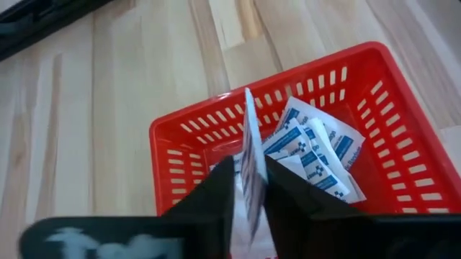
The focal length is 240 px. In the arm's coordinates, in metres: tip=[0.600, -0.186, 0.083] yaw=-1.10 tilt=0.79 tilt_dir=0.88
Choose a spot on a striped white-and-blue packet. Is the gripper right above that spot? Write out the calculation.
Striped white-and-blue packet: at (289, 139)
Where the gripper would land: (281, 185)
Gap right in the picture ~ 0.013 m
Gap up in the picture ~ 0.024 m
Picture right, in the arm's axes = (cos(yaw), sin(yaw)) = (cos(-1.10), sin(-1.10)) = (0.454, -0.891)
Picture up, in the arm's axes = (-sin(yaw), cos(yaw)) = (0.891, 0.454)
Move = gap right * picture right + gap up * picture up = 0.013 * (0.454, -0.891) + 0.024 * (0.891, 0.454) = (0.027, -0.001) m
Target = tip + move = (0.600, -0.186) + (0.027, -0.001) = (0.627, -0.187) m
Length of the move = sqrt(0.027**2 + (-0.001)**2) = 0.027 m
Lined up (within 0.02 m)? 0.027 >= 0.02, so no
